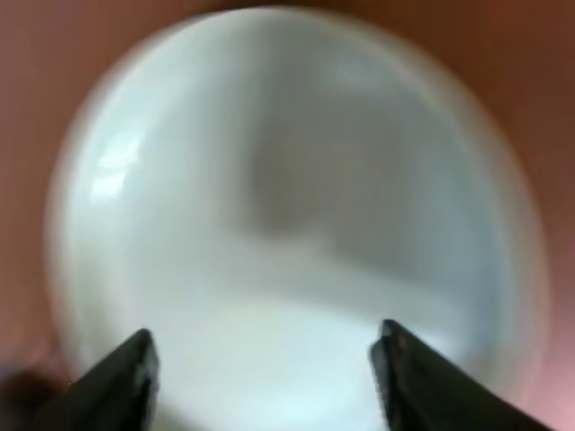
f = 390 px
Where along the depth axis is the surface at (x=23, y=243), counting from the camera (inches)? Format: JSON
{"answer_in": 9.3}
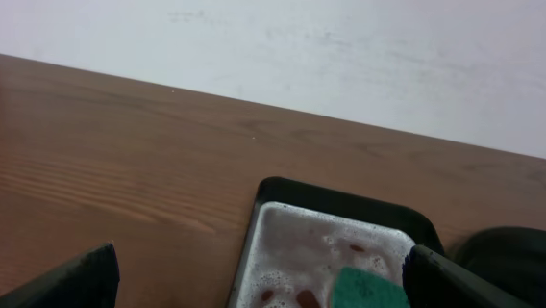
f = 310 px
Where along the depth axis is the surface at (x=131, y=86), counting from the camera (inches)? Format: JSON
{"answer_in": 22.0}
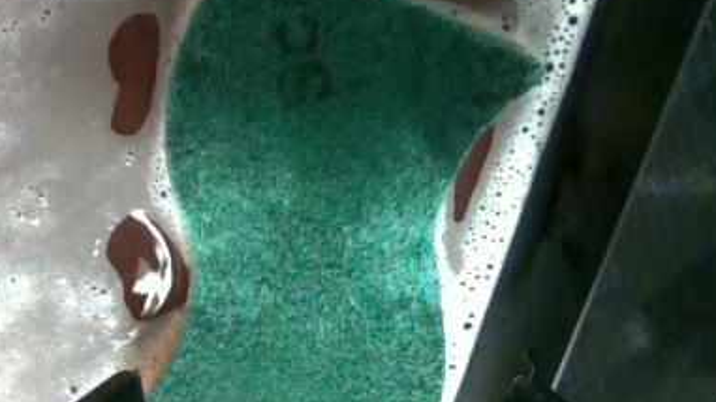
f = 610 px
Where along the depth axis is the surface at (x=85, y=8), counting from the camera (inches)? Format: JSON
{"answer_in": 4.9}
